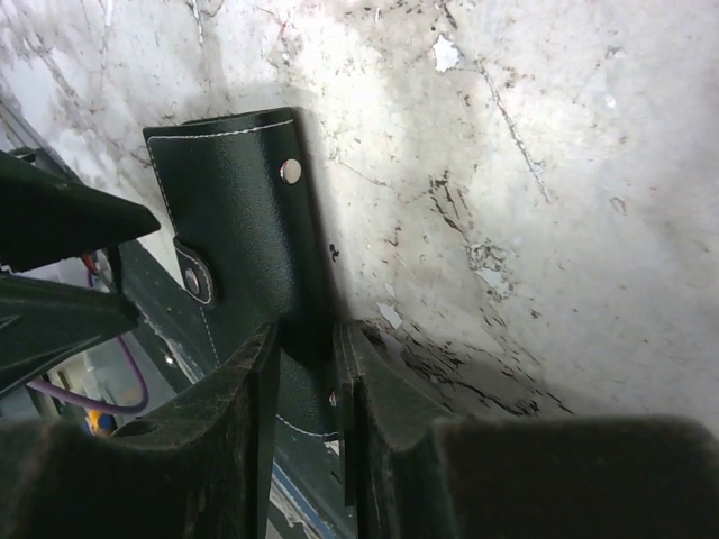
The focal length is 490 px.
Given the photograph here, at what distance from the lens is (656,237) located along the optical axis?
7.7 centimetres

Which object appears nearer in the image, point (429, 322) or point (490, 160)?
point (490, 160)

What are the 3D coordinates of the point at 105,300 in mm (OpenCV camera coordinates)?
(-87, 11, 162)

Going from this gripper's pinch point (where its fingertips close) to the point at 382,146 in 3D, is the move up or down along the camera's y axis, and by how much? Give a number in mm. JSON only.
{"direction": "up", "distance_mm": 48}

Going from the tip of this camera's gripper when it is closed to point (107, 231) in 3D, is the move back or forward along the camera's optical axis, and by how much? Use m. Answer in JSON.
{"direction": "forward", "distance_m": 0.053}

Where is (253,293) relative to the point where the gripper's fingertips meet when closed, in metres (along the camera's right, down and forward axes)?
(-0.019, -0.012, 0.005)

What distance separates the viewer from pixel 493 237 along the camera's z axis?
9.9 cm

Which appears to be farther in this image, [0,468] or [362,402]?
[362,402]

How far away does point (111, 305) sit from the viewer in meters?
0.16

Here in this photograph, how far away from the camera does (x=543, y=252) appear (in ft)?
0.30

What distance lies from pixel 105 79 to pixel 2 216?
0.09 metres

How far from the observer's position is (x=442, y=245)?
111mm

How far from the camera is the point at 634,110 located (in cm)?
7.3

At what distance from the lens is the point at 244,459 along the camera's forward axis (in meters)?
0.08

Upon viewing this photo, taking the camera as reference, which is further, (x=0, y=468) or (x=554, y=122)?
(x=554, y=122)

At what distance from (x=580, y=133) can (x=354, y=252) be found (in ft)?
0.23

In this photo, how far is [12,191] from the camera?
0.18 meters

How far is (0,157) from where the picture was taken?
0.592ft

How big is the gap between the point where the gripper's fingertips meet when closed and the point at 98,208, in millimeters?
110

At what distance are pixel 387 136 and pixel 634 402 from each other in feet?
0.24

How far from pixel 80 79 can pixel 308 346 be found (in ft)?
0.78

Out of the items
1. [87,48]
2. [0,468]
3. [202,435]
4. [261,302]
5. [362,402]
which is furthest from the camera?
[87,48]

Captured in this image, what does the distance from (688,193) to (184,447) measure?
0.08m

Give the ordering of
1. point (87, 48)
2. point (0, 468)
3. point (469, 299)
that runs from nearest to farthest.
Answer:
point (0, 468) → point (469, 299) → point (87, 48)

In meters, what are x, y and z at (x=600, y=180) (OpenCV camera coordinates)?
(0.039, -0.014, 0.080)

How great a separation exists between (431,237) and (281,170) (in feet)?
0.15

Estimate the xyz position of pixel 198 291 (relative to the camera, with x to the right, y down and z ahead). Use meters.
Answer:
(-0.059, 0.008, 0.174)
